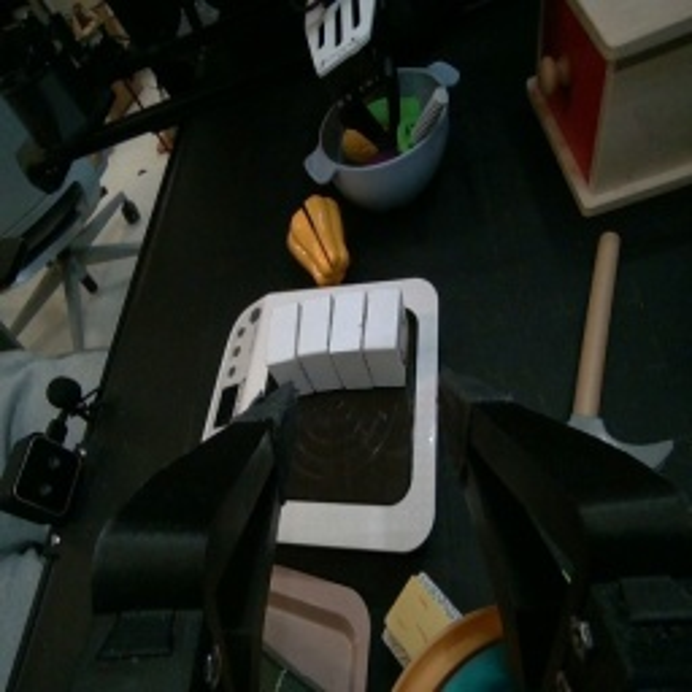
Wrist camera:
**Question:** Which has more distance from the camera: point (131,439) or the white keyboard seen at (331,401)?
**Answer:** point (131,439)

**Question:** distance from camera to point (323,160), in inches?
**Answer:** 15.7 in

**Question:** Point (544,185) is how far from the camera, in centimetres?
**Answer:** 36.5 cm

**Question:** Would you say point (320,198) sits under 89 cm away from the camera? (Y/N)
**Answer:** Y

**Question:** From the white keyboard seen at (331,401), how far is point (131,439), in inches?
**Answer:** 7.9 in

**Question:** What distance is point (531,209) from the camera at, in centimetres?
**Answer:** 35.8 cm

